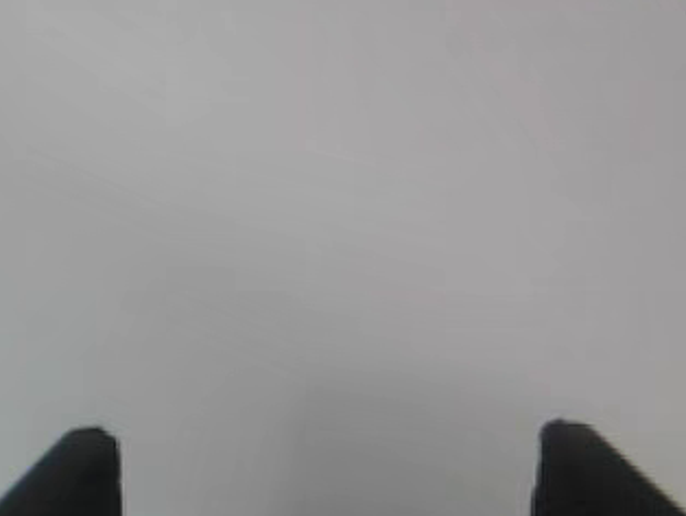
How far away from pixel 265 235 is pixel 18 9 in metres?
0.11

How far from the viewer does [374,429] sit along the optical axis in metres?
0.36

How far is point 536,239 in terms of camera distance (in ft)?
1.19

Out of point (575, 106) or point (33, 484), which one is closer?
point (33, 484)

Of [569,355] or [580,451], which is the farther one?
[569,355]

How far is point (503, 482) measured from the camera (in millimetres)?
370

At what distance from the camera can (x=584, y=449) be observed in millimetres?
112

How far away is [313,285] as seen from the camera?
1.166ft

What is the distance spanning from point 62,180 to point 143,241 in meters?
0.03

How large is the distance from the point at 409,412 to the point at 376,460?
0.064ft

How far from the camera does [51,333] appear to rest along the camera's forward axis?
34.8cm

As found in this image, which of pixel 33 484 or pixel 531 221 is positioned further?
pixel 531 221

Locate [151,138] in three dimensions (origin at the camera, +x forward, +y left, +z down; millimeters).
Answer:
(345, 62, -39)

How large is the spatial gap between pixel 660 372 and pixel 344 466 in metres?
0.11

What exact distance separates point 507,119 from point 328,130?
0.06 metres

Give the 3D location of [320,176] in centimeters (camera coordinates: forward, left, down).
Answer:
(35.2, 0.8, -2.7)

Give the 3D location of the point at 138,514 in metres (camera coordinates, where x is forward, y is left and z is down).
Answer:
(0.357, 0.068, 0.085)

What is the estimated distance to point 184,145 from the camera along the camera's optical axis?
1.135ft

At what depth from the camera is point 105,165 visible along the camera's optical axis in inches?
13.54

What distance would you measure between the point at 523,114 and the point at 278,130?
81mm

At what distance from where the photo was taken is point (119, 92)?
0.34 metres
